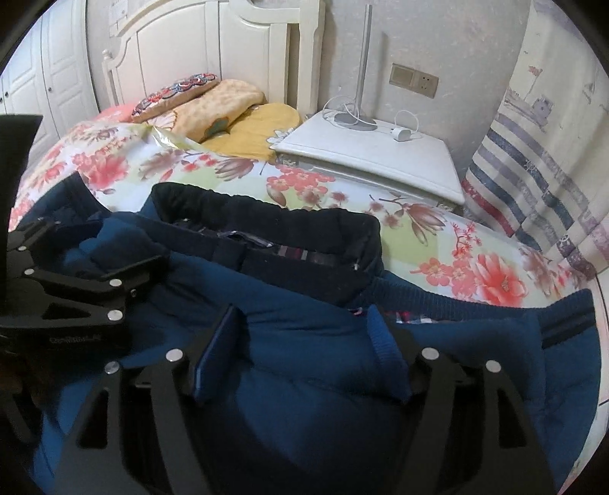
- Quick one: depth of the spot at [453, 167]? (in centimeters) Leave out the unit.
= 60.6
- Quick one: depth of the spot at [294, 194]? (in centimeters) Leave out the unit.
= 22.9
- Quick one: depth of the spot at [313, 354]? (in centimeters) Leave out the unit.
= 10.1
- Quick one: depth of the spot at [265, 126]? (in centimeters) Leave out the unit.
= 69.5
- Quick one: depth of the spot at [238, 332]? (in centimeters) Leave out the unit.
= 10.7
